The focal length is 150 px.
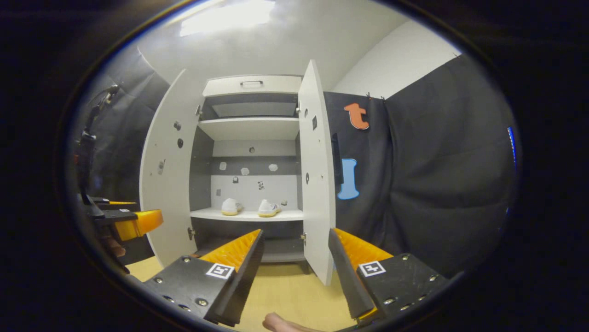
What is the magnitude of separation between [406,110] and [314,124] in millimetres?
1010

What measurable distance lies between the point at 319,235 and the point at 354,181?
0.703m

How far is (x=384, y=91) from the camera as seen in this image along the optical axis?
1.060 metres

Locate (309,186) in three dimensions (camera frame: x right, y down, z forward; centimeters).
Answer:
(4.4, 5.9, 44.7)

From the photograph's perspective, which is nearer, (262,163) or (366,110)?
(262,163)

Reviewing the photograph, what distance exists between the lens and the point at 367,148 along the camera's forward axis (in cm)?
100.3

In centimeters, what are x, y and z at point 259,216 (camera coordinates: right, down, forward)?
(-14.0, 20.8, 54.0)

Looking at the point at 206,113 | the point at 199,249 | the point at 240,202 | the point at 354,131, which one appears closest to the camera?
the point at 199,249

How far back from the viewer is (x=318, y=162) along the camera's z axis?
36.6cm

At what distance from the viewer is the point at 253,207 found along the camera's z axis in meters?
0.770

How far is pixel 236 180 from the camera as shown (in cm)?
78.2

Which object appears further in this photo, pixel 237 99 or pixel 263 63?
pixel 263 63

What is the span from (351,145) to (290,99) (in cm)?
57.3

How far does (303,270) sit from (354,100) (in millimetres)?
1401

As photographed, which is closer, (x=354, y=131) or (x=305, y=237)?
(x=305, y=237)

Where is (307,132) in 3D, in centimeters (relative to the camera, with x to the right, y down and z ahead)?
(4.1, -13.9, 46.7)

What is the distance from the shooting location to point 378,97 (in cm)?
116.1

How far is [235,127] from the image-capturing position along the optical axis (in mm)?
644

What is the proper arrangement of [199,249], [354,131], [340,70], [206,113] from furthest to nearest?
[340,70]
[354,131]
[206,113]
[199,249]

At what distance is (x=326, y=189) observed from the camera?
0.307m

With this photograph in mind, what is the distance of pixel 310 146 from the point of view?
0.432 meters

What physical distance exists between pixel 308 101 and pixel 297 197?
568 millimetres

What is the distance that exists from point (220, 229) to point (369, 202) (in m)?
0.991
